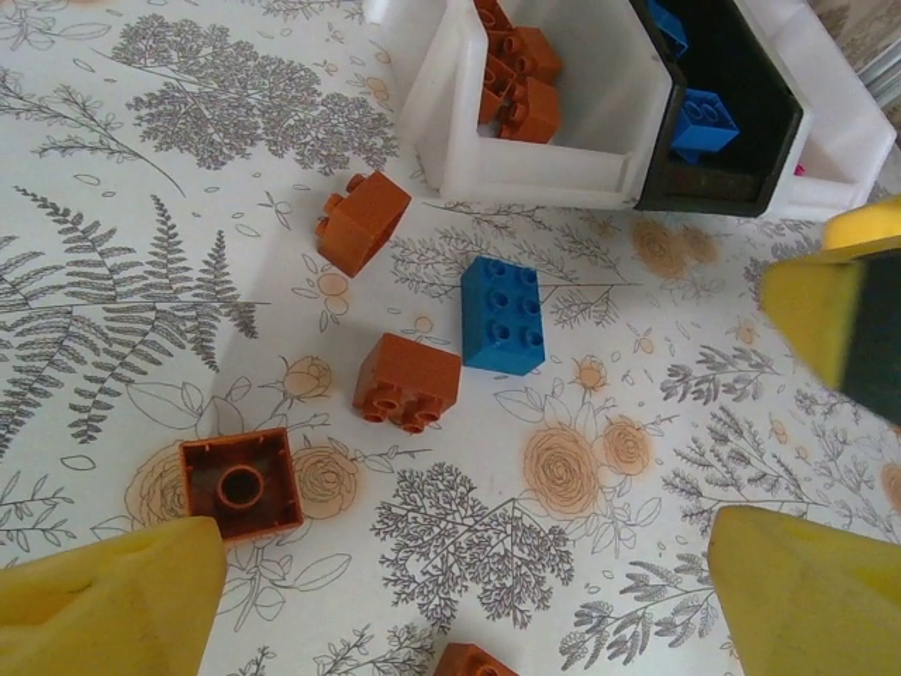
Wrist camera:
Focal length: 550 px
Query: Which of the orange brick @ <530, 120> or the blue brick @ <501, 306> would a wiper moving upward from the image's bottom border reach sooner?
Result: The blue brick
Query: Someone behind the camera has a finger on the small reddish-brown plastic brick @ <361, 221>. Should I tell them to slide it right or left to reach the orange brick @ <530, 120>?
Result: Right
Query: If the small reddish-brown plastic brick @ <361, 221> got shoved away from the blue brick @ <501, 306>, would it move to the right from the camera's view?
Result: No
